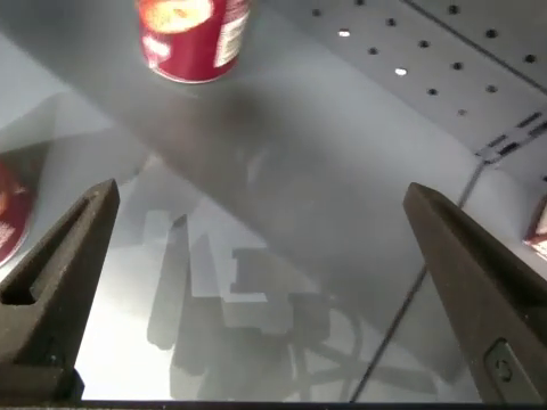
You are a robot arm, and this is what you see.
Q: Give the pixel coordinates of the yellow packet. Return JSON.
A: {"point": null}
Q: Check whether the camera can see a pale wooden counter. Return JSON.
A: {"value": false}
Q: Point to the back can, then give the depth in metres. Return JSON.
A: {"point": [194, 40], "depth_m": 0.224}
